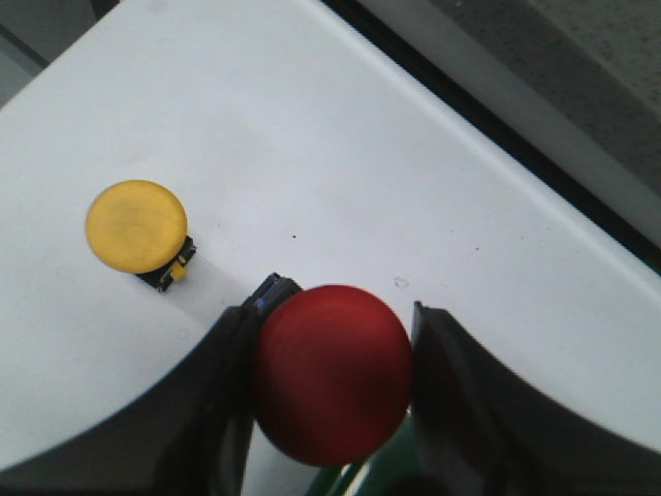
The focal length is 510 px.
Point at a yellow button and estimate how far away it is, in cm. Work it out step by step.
Pixel: (136, 226)
Edge pixels: (102, 260), (170, 192)
Size in the image = sqrt((170 - 102)^2 + (260 - 192)^2) = 96 px
Actual size ≈ 3.7 cm
Distance from the camera = focal length * actual size / size in the image = 510 * 3.7 / 96 = 19.7 cm
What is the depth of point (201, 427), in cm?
6.6
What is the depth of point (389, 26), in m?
0.33
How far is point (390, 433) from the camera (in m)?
0.11
